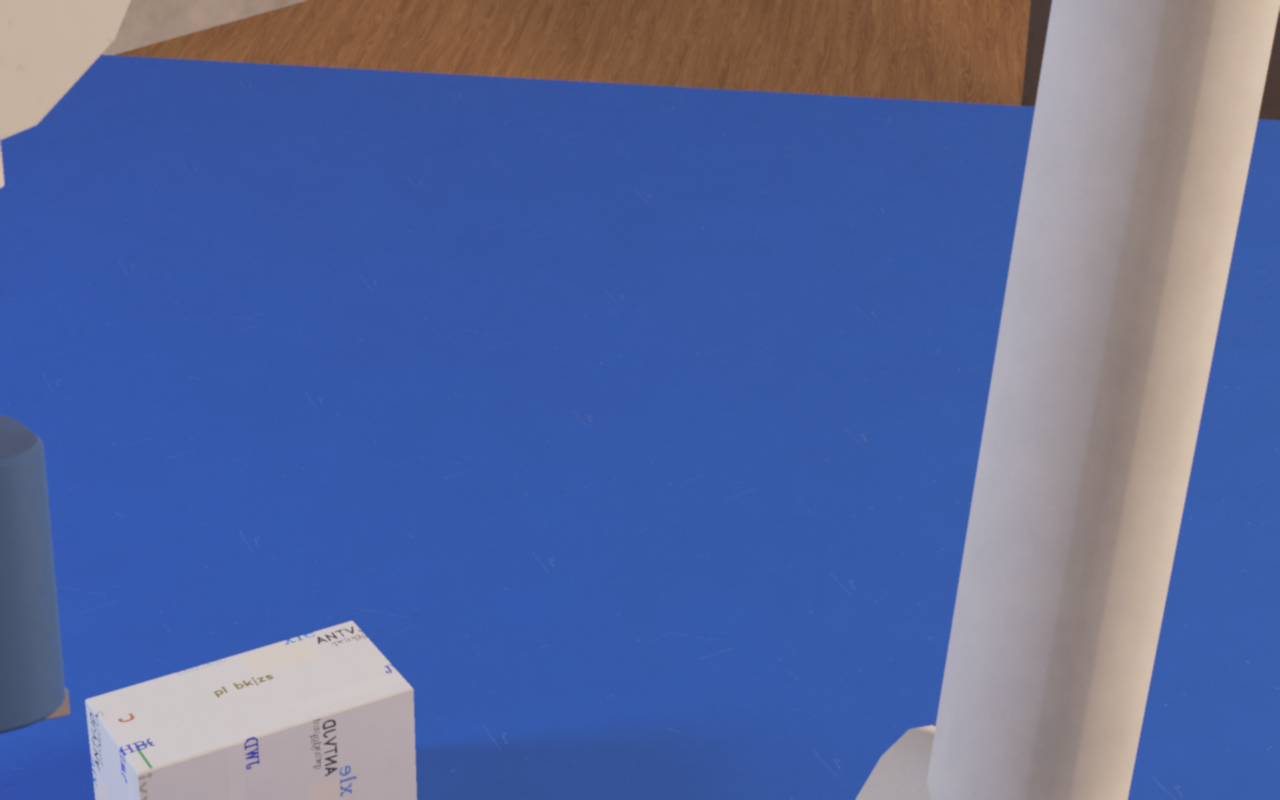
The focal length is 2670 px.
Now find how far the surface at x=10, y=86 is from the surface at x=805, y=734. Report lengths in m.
Roughly 0.92 m.
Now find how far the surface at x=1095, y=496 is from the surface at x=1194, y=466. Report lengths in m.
Roughly 0.64 m.
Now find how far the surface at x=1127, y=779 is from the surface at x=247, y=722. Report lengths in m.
Roughly 0.41 m.
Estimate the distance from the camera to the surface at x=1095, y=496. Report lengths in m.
Roughly 0.96 m.
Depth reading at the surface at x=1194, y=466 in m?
Roughly 1.58 m.
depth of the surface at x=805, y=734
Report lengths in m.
Roughly 1.34 m.
